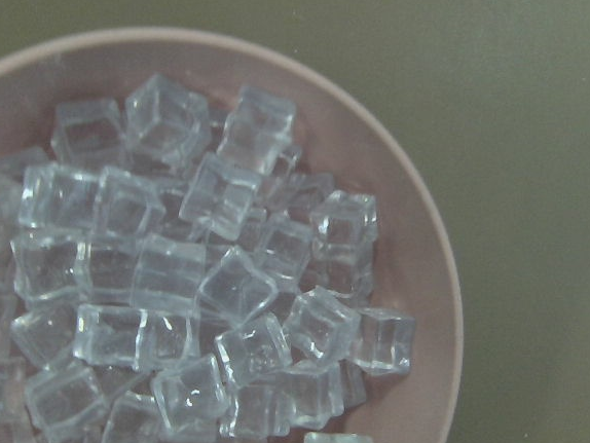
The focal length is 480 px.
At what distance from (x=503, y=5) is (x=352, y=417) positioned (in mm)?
273

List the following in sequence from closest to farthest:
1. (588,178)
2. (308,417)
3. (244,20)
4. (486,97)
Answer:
1. (308,417)
2. (244,20)
3. (486,97)
4. (588,178)

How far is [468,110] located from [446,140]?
0.028 metres

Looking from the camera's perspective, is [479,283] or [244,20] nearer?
[244,20]

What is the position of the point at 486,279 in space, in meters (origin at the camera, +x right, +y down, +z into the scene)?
(0.120, 0.036, 0.299)

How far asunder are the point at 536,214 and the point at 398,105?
0.402 feet

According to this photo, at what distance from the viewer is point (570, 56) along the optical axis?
32.2cm

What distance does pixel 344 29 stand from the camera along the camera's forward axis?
278 millimetres

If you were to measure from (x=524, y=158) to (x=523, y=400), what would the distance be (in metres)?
0.159

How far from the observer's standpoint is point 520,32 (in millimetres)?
313

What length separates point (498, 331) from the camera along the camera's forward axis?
0.304 metres

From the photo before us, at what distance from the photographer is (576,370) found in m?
0.327

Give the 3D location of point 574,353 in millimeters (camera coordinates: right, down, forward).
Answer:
(192, 91, 326)

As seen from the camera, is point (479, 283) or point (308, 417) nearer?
point (308, 417)

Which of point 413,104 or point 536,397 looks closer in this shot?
point 413,104

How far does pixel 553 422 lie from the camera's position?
0.321 m

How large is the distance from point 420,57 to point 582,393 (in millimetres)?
254

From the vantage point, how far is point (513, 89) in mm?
311

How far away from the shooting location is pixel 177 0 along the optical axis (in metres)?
0.255

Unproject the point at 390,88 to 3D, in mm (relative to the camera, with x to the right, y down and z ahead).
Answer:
(56, -78, 280)

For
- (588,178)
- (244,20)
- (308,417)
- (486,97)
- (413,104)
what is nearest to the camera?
(308,417)

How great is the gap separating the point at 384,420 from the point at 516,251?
0.492ft

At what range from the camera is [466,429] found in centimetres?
29.5
